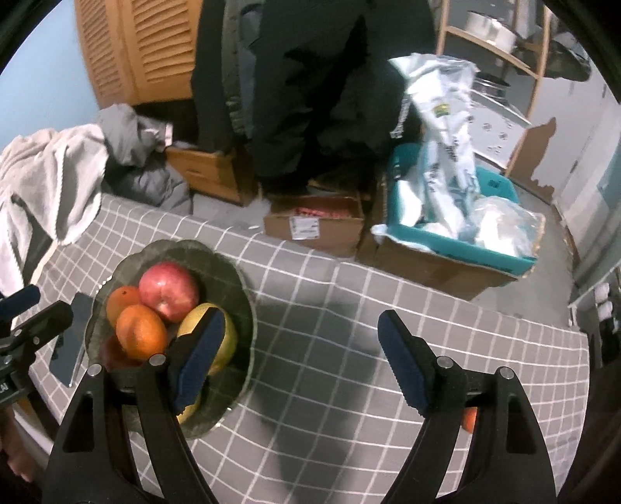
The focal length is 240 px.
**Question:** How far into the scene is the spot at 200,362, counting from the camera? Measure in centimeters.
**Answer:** Roughly 7.9 cm from the viewpoint.

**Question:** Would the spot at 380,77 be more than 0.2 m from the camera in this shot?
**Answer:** Yes.

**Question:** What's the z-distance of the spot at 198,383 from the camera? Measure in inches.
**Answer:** It's 2.8 in away.

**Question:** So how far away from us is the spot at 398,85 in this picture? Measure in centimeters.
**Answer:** Roughly 32.6 cm.

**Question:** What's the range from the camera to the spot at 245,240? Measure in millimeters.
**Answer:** About 312 mm.

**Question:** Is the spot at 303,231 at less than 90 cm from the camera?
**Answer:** Yes.

